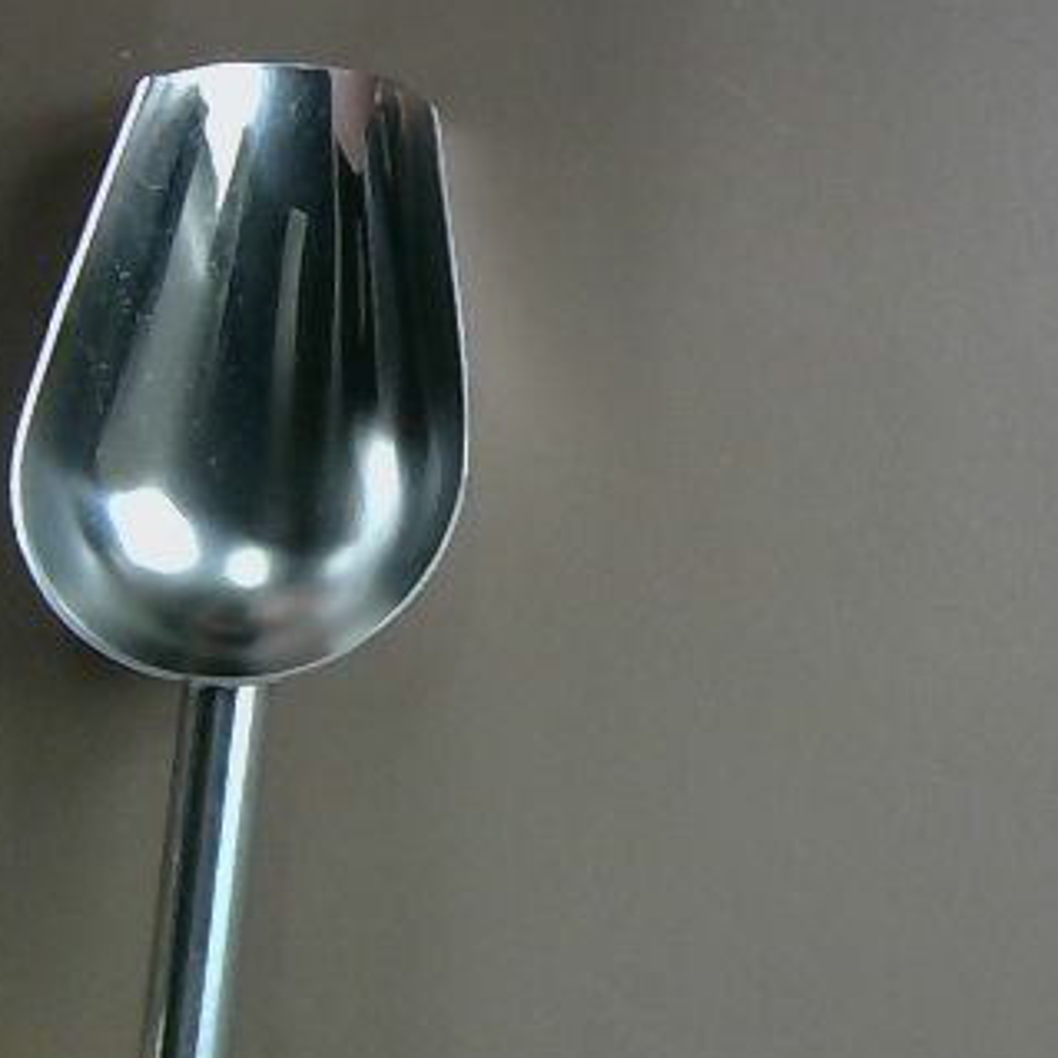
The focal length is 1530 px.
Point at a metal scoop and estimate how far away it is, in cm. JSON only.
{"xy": [243, 426], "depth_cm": 35.6}
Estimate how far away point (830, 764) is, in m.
0.382
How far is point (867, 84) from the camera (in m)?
0.389
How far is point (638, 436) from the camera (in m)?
0.383
